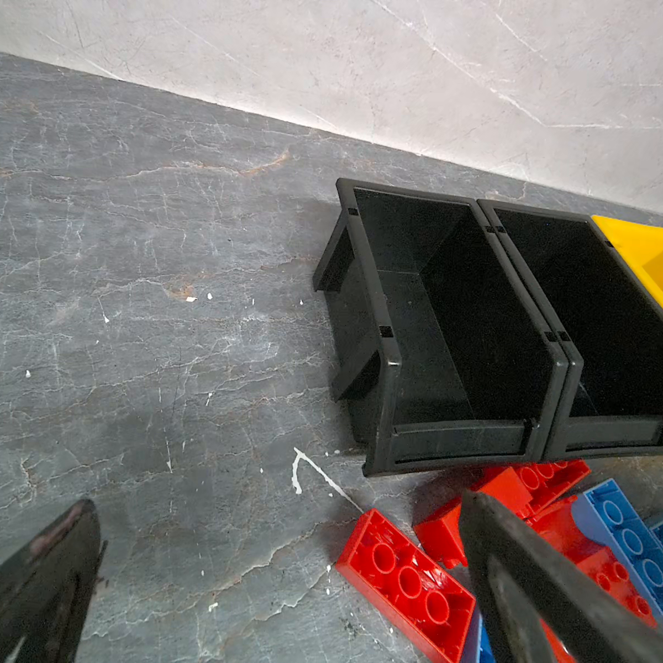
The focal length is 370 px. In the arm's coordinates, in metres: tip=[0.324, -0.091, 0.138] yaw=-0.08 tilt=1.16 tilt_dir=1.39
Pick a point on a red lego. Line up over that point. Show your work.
Red lego: at (383, 564)
Where the gripper would land: (228, 587)
Offset right in the picture ≈ 0.079 m
Offset up in the picture ≈ 0.008 m
Picture right, in the arm's axes = (cos(yaw), sin(yaw)) = (cos(-0.08), sin(-0.08)) = (0.997, -0.080)
Picture up, in the arm's axes = (-sin(yaw), cos(yaw)) = (0.080, 0.997)
Move = offset right × picture right + offset up × picture up = 0.079 × (0.997, -0.080) + 0.008 × (0.080, 0.997) = (0.079, 0.002) m
New position = tip + move = (0.324, -0.091) + (0.079, 0.002) = (0.403, -0.089) m
Length of the move = √(0.079² + 0.002²) = 0.079 m
Lined up to begin with (within 0.02 m)? 0.079 ≥ 0.02, so no
